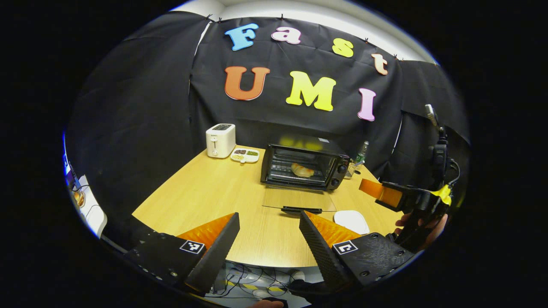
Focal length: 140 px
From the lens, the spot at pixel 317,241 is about 87mm away.
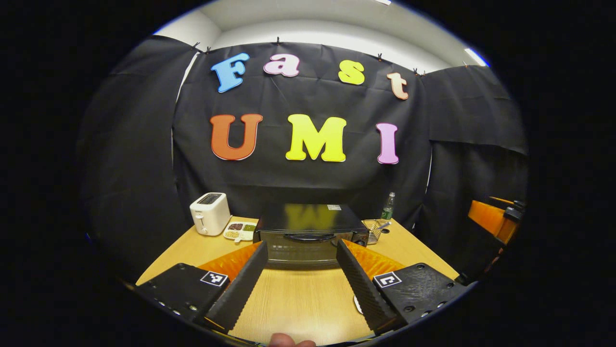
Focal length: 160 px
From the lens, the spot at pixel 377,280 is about 62mm away.
